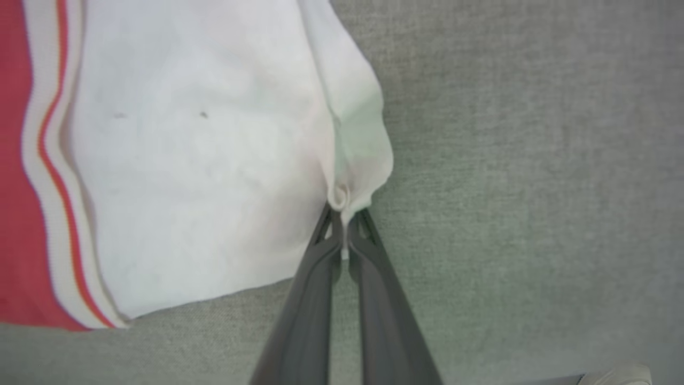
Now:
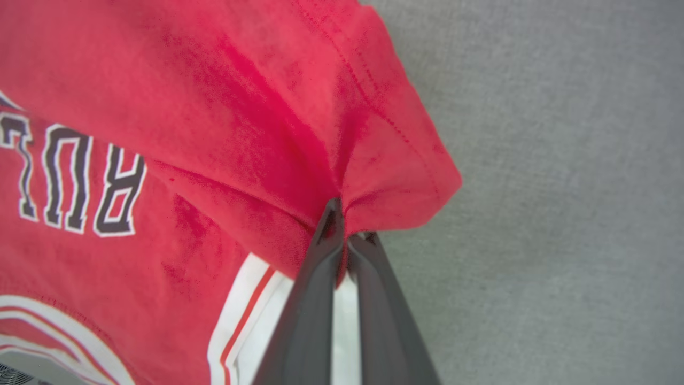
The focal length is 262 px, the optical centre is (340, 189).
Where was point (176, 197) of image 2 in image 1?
out of view
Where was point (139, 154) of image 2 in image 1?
out of view
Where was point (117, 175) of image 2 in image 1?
out of view
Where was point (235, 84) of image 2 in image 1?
out of view
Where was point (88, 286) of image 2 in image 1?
out of view
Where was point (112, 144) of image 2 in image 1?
out of view
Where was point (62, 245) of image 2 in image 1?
out of view
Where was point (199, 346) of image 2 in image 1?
out of view
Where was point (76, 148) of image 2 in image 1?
out of view
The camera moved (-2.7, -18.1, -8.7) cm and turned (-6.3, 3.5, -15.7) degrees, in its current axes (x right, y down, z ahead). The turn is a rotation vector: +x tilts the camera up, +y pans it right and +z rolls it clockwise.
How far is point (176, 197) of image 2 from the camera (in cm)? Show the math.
Match in image 1: out of view, so can't triangulate
Depth by eye ≈ 12.9 cm
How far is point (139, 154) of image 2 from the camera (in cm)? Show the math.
Match in image 1: out of view, so can't triangulate
Depth by eye ≈ 12.1 cm
